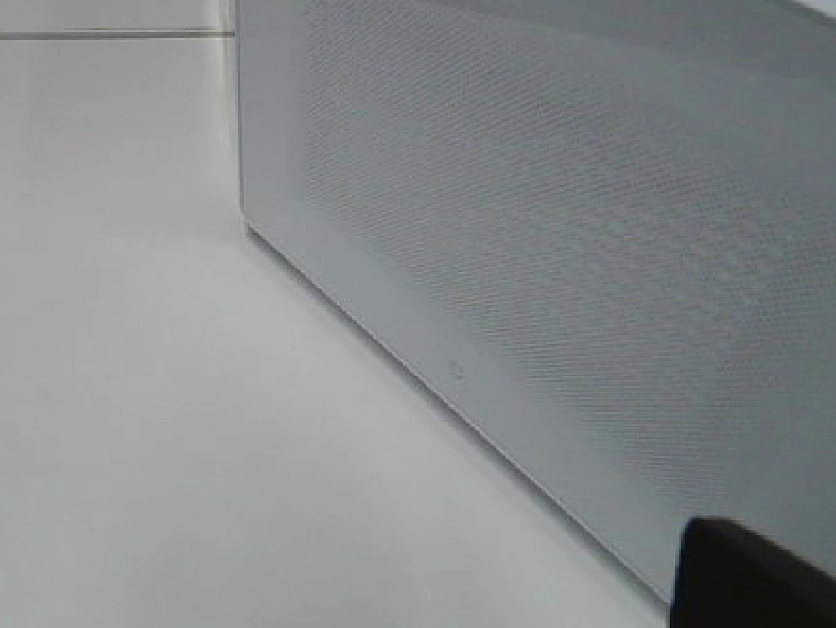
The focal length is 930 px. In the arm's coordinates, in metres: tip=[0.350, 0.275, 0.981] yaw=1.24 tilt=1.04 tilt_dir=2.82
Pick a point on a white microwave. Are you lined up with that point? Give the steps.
White microwave: pixel (594, 173)
Where the gripper would land, going straight down: below the image
Gap right in the image ≈ 0.091 m
Gap up in the image ≈ 0.169 m
Image right, in the arm's axes = (cos(yaw), sin(yaw)) = (cos(1.24), sin(1.24)) = (0.325, 0.946)
Image up, in the arm's axes = (-sin(yaw), cos(yaw)) = (-0.946, 0.325)
Move = gap right * image right + gap up * image up = 0.091 * (0.325, 0.946) + 0.169 * (-0.946, 0.325) = (-0.130, 0.141) m
Target = tip + move = (0.350, 0.275) + (-0.130, 0.141) = (0.220, 0.416) m
Length of the move = sqrt((-0.130)^2 + 0.141^2) = 0.192 m
Lined up (within 0.02 m)? 0.192 >= 0.02, so no
